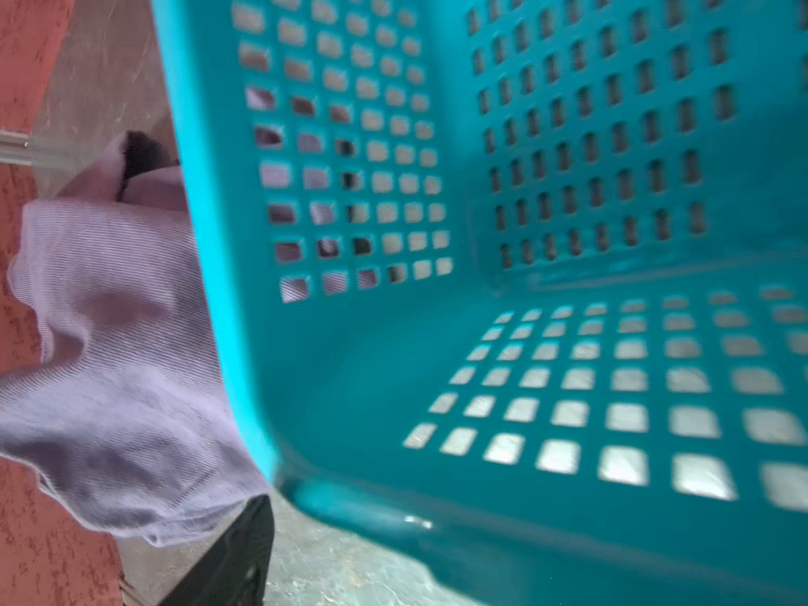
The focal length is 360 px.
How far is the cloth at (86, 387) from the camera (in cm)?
19.6
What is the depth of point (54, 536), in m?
0.59
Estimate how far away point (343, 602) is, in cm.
26.2
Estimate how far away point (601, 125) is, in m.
0.13
